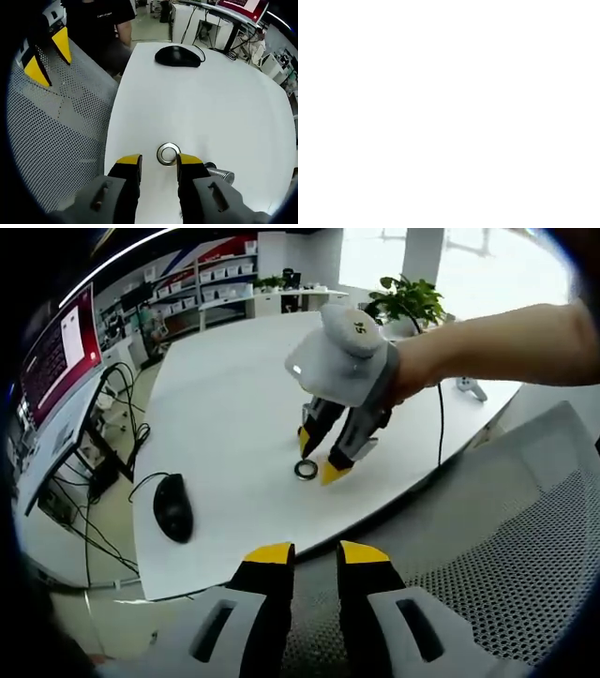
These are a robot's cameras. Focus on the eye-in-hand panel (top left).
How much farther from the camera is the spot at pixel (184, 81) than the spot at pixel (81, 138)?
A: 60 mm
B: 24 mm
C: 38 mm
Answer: A
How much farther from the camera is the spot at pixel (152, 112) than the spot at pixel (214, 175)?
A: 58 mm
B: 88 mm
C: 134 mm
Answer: B
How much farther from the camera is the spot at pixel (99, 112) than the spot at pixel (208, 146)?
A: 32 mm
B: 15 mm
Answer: A
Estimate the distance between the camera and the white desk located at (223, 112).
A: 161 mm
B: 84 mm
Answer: A
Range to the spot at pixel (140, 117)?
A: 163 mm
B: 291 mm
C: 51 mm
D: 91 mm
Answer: A
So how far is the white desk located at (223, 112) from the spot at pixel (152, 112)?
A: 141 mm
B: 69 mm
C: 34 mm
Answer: A
